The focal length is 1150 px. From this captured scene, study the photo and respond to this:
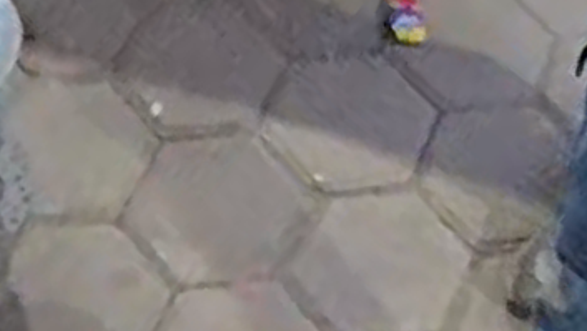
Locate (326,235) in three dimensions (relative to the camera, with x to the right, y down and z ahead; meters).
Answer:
(0.038, 0.081, 1.323)

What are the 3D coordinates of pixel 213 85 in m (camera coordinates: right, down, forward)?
(-0.098, -0.098, 1.417)

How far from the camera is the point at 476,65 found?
1.407 m

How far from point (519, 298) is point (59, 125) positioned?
0.574 m

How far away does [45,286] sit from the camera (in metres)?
1.285

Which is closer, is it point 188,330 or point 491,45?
point 188,330

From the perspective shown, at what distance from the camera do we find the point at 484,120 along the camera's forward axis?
135.9cm

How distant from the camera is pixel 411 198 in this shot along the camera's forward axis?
1.329 m

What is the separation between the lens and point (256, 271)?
1.305 m

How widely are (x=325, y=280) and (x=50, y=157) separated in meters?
0.354

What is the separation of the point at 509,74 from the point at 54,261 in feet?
1.910

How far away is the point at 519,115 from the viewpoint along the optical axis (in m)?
1.349

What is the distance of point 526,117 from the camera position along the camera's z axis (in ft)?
4.410

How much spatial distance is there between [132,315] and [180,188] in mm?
164

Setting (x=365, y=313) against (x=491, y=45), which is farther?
(x=491, y=45)

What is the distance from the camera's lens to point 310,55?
4.669 feet

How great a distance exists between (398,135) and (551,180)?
19.0 cm

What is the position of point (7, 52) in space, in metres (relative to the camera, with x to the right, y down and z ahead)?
(-0.290, -0.115, 1.175)

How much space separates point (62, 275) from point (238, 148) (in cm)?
25.3

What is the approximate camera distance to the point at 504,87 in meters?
1.371
